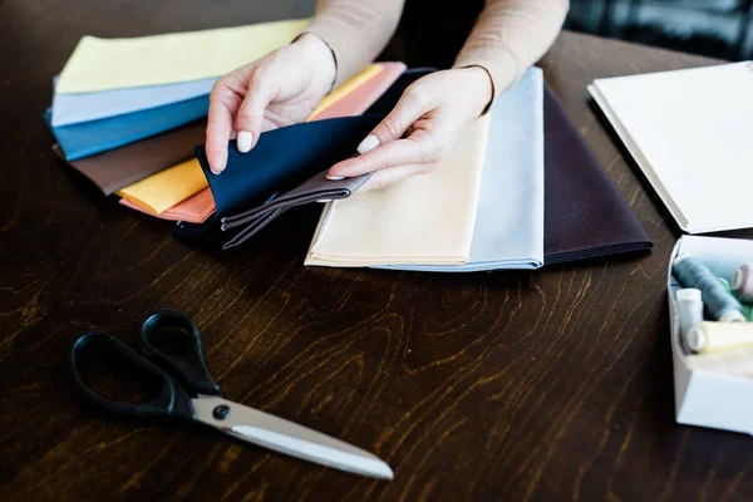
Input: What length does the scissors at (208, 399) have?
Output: 8.5 in.
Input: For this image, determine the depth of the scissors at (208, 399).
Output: 26.1 in.
